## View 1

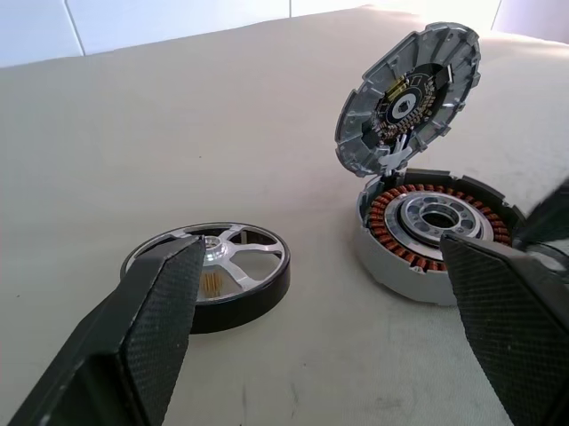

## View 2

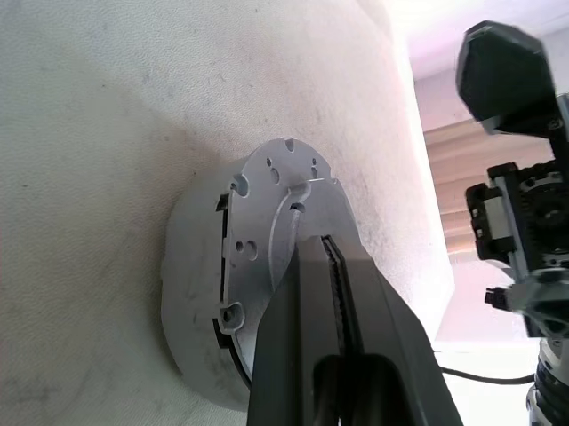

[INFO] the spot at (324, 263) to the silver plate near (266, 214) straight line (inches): 1.2
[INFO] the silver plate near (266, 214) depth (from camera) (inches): 4.0
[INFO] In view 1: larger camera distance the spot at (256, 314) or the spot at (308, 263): spot at (308, 263)
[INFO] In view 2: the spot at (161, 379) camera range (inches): 4.0
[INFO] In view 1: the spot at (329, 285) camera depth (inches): 7.7
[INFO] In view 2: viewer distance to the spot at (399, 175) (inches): 15.6
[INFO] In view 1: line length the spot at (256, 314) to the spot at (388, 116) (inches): 4.9
